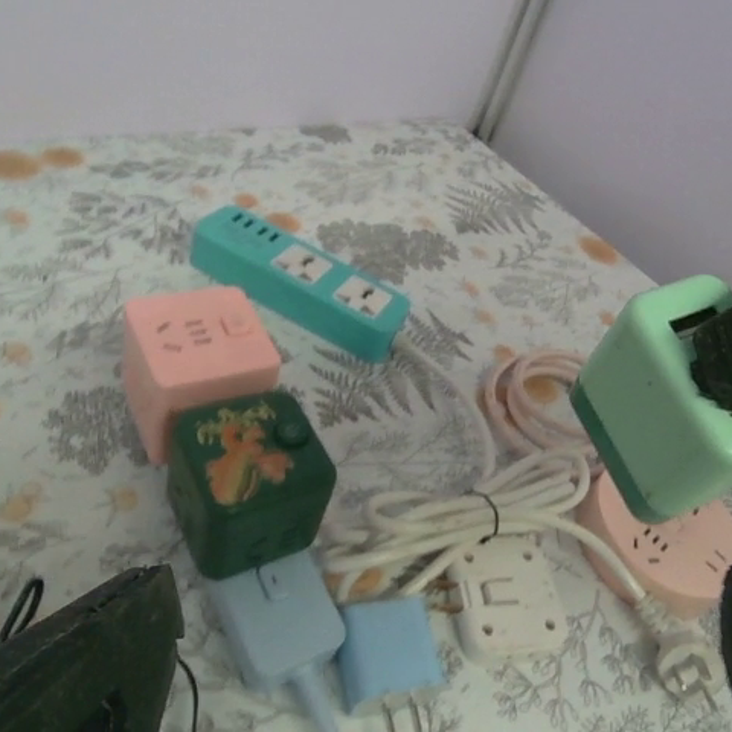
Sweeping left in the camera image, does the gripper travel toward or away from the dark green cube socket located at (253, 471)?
Toward
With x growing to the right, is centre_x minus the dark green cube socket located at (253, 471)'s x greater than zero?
Yes
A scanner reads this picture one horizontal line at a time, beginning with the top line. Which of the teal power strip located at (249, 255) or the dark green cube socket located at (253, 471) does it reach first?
The teal power strip
